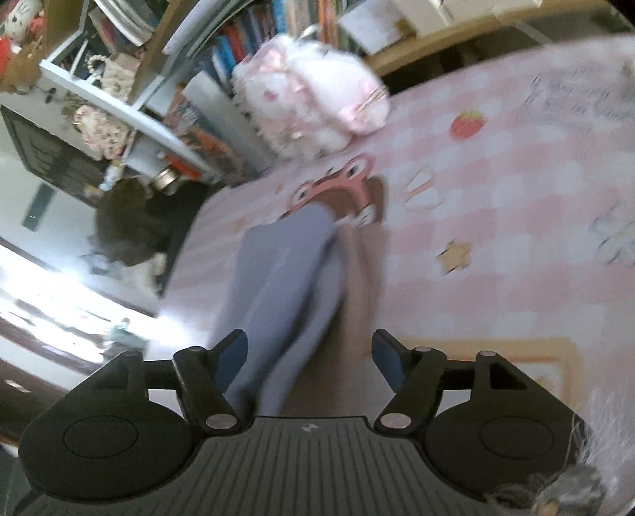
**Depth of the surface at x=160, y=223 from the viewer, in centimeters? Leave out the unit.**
77.9

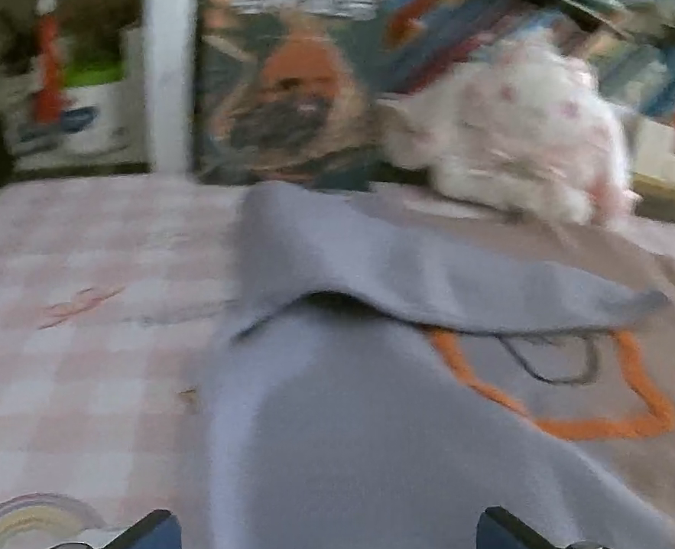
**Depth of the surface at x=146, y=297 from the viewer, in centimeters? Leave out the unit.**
35.3

